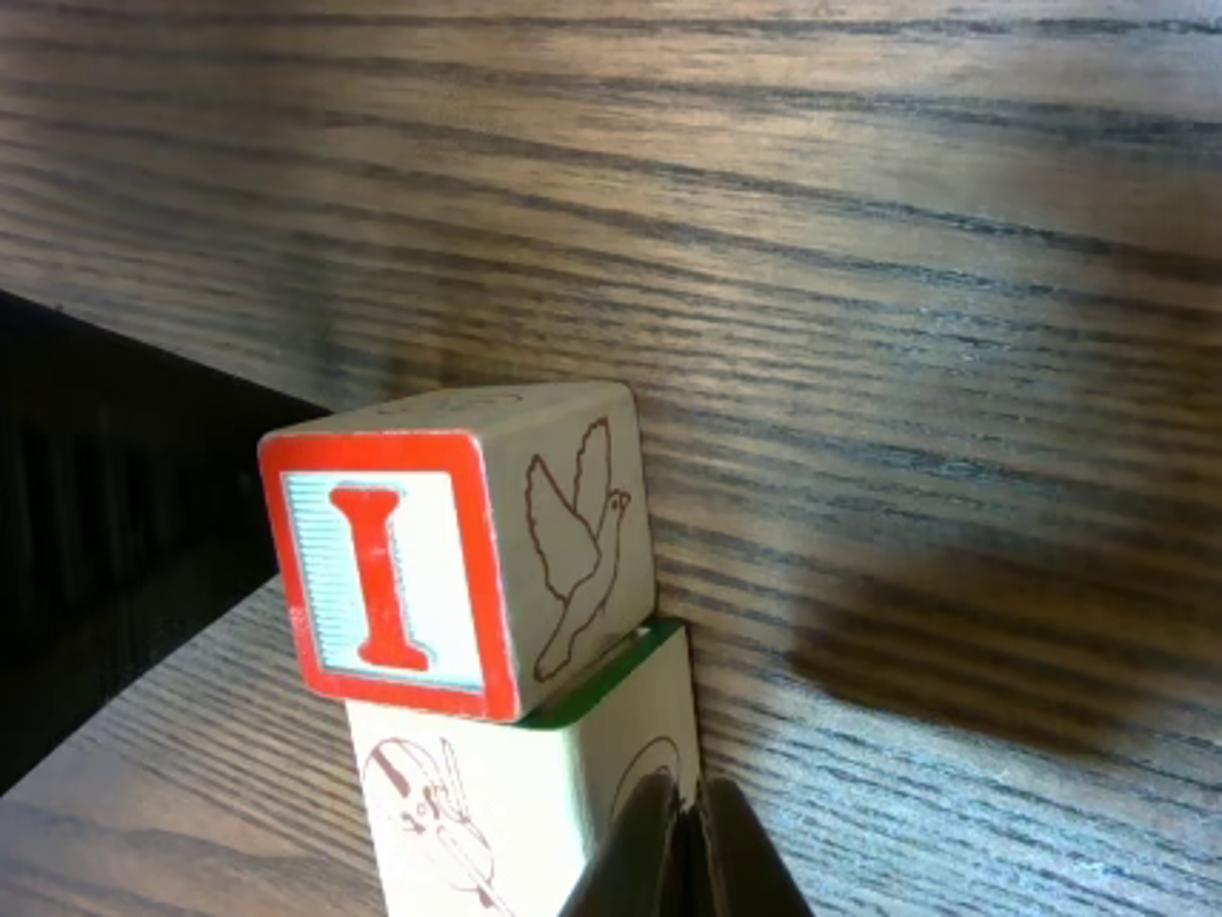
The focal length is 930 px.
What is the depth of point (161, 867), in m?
0.182
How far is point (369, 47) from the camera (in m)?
0.116
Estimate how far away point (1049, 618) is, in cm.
9.7
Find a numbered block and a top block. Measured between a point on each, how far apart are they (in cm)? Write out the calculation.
Numbered block: at (498, 795), depth ≈ 9.6 cm
Top block: at (452, 495), depth ≈ 8.8 cm
Offset across the image ≈ 3.1 cm
Depth offset = 9.6 - 8.8 = 0.8 cm
Total distance = √(offset across the image² + depth offset²) = √(3.1² + 0.8²) = 3.2 cm
